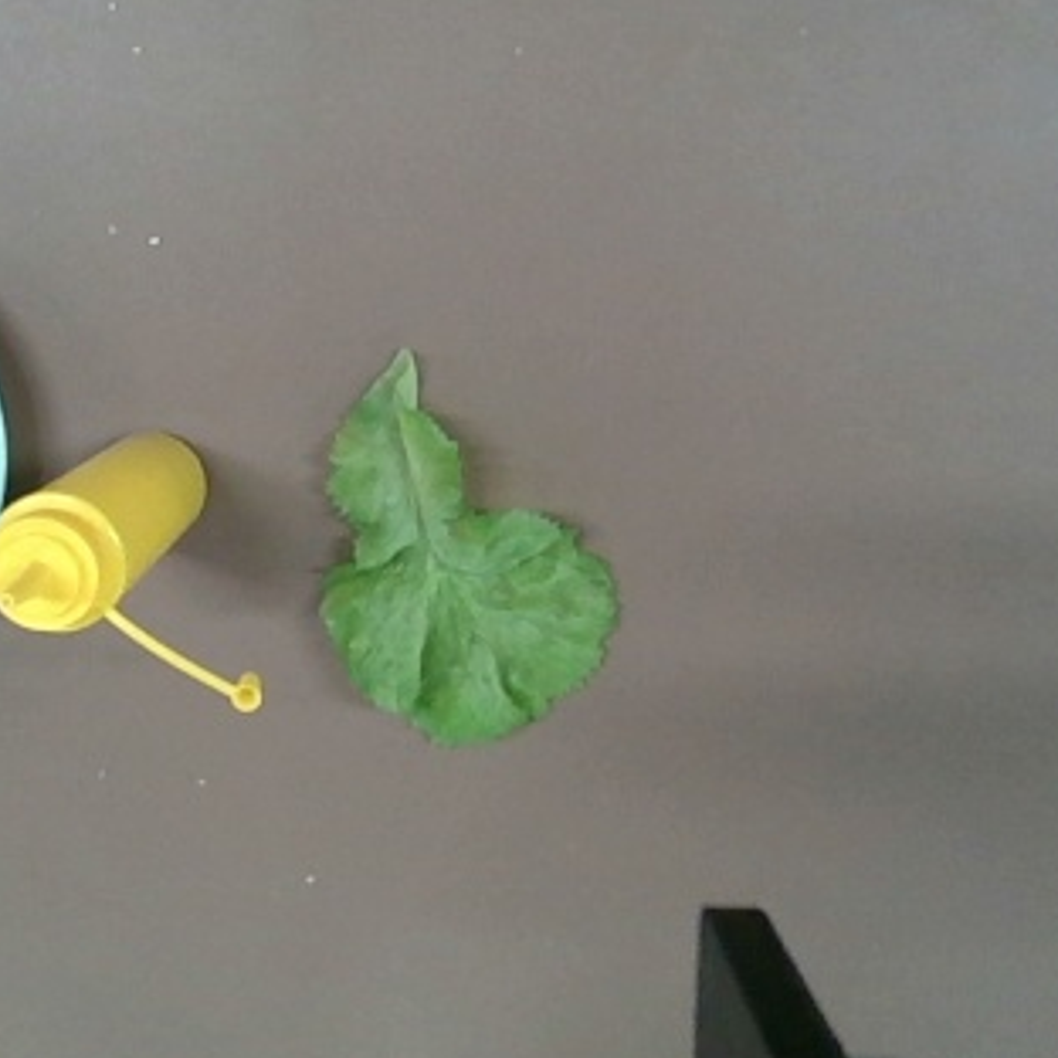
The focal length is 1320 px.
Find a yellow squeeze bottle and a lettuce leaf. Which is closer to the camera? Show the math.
Yellow squeeze bottle: pixel (89, 530), depth ≈ 42.6 cm
Lettuce leaf: pixel (466, 615), depth ≈ 56.3 cm
Depths: 42.6 < 56.3
Answer: yellow squeeze bottle
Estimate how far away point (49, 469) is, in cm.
56.9
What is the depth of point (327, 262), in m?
0.546
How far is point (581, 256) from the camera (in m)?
0.541
